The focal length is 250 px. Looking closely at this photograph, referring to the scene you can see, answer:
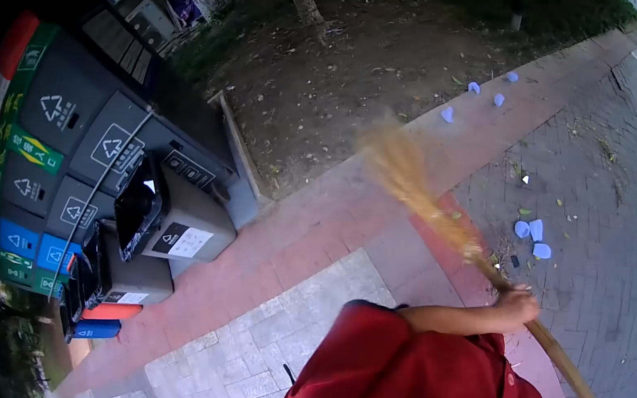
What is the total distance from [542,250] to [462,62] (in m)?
1.60

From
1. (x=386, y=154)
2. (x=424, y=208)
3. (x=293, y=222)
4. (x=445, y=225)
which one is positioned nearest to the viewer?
(x=445, y=225)

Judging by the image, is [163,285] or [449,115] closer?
[449,115]

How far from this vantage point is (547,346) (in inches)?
9.61

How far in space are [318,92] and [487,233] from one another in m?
1.58

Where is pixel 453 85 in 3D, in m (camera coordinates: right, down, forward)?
(0.998, -0.890, 1.592)

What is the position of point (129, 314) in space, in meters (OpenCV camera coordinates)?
(-2.234, 1.246, 2.063)

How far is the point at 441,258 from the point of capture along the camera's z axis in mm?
1173

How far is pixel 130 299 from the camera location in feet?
4.76

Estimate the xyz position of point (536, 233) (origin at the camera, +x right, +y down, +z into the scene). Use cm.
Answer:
(124.3, 17.8, 103.5)

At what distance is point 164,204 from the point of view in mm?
1055

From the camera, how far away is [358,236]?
1.42 meters

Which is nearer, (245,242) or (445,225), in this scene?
(445,225)

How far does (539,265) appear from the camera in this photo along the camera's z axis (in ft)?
3.24

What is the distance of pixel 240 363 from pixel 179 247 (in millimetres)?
886

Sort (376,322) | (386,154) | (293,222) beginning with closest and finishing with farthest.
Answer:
(376,322) → (386,154) → (293,222)

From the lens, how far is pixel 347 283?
53.22 inches

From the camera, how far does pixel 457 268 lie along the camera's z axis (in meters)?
1.14

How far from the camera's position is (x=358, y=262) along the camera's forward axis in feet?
4.46

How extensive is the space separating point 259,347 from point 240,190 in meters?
1.10

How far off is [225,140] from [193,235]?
3.529ft

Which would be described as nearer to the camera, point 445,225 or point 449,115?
point 445,225

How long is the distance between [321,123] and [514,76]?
171.9 cm
